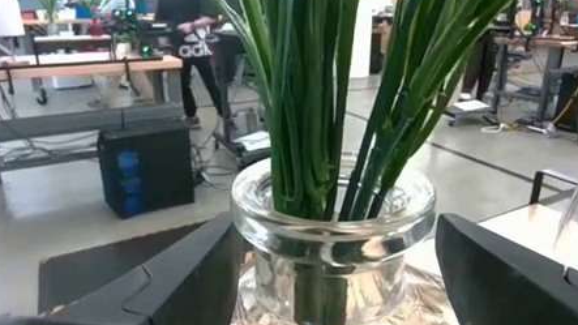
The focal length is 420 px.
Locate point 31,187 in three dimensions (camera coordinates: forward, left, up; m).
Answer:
(2.825, 1.693, -0.163)

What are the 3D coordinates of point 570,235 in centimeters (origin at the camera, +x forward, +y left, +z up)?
(21.7, -14.9, -3.9)

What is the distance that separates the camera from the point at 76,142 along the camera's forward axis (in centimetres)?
276.5

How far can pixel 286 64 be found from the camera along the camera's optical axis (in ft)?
0.326

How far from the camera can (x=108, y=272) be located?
1961 millimetres

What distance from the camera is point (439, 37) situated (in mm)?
98

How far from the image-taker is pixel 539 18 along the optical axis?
3876 millimetres

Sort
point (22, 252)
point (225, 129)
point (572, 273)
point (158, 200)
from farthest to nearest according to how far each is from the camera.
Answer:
1. point (225, 129)
2. point (158, 200)
3. point (22, 252)
4. point (572, 273)

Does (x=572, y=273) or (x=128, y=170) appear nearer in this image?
(x=572, y=273)

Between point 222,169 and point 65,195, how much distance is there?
3.312 ft

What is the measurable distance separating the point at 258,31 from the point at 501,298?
80 mm

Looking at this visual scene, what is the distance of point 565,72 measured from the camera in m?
3.625

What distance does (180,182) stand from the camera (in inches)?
98.80

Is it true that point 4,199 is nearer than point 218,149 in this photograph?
Yes

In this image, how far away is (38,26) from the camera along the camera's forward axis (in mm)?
2460

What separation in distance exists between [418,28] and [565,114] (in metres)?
4.343

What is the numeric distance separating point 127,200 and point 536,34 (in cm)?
378.0
